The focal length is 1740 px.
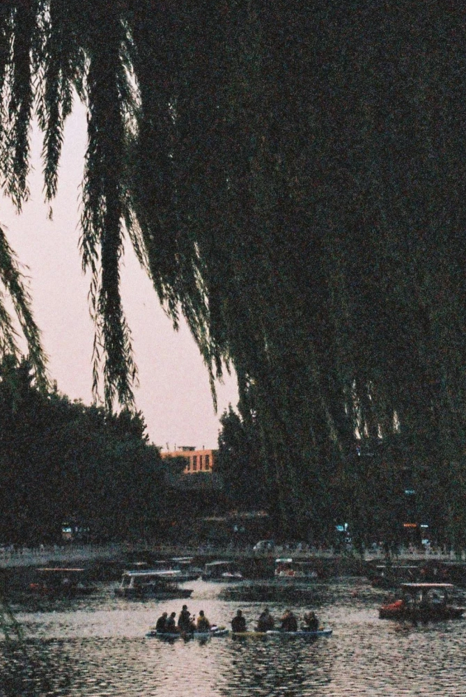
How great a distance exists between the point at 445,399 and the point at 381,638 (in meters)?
69.7

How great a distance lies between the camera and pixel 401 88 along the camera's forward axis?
6.26m

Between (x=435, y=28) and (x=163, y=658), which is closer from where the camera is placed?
(x=435, y=28)

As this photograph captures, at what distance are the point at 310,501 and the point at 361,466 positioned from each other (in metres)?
0.23

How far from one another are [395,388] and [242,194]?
3.09 ft

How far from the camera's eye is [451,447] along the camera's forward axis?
654cm

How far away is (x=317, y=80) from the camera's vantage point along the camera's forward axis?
6.26 m

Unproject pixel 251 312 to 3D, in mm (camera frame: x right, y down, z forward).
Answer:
(68, -132, 6340)

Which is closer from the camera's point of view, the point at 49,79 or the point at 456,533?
the point at 49,79

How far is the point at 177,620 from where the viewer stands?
78.0m

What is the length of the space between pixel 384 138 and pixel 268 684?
52.0m

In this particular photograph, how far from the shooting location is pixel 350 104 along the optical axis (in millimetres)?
6303

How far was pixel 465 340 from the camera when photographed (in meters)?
6.36

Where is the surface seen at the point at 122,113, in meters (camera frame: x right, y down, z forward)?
(-0.40, -0.85, 6.22)

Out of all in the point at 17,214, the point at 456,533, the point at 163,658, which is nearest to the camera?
the point at 17,214

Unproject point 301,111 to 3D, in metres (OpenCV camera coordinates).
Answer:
(0.25, -0.86, 6.25)

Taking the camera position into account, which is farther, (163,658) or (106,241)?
(163,658)

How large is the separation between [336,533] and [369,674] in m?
54.0

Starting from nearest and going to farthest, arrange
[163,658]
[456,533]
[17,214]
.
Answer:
[17,214], [456,533], [163,658]

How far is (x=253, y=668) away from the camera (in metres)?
62.4

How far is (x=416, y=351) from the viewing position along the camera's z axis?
21.2 feet

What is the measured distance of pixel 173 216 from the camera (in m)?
6.28

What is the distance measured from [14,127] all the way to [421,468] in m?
2.08
